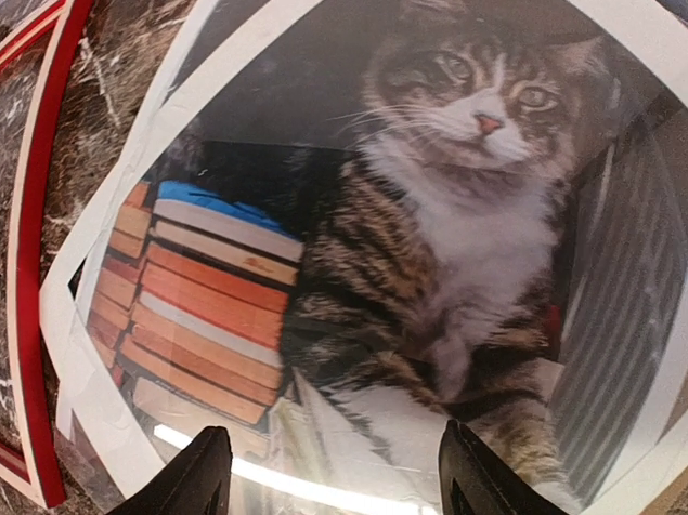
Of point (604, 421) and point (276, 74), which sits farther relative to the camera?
point (276, 74)

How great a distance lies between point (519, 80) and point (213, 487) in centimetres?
18.0

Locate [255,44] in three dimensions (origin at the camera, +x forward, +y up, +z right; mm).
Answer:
(163, 108, -44)

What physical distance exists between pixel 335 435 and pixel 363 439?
11 millimetres

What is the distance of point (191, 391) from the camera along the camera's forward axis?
15.2cm

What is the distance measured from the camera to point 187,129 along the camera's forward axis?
0.547 feet

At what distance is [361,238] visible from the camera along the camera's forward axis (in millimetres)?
142

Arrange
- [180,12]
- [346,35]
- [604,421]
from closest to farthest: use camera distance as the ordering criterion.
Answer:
[604,421], [346,35], [180,12]

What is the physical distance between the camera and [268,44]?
0.529 ft

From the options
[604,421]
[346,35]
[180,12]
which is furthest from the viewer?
[180,12]

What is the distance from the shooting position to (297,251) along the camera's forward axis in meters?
0.15

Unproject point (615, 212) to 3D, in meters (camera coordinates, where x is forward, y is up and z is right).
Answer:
(0.119, 0.018, 0.108)

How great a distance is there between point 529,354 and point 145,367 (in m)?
0.17

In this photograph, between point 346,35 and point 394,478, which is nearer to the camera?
point 394,478

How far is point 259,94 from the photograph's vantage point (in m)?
0.16

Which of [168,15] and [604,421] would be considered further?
[168,15]

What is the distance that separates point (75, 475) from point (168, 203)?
19.8 centimetres

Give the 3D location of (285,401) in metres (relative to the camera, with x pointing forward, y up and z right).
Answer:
(0.142, -0.059, -0.024)

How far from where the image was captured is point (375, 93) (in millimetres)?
146

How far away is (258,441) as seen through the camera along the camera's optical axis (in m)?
0.14

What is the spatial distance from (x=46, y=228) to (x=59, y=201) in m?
0.02

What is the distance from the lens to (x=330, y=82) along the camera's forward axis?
0.15 m

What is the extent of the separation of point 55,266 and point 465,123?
24.5 cm
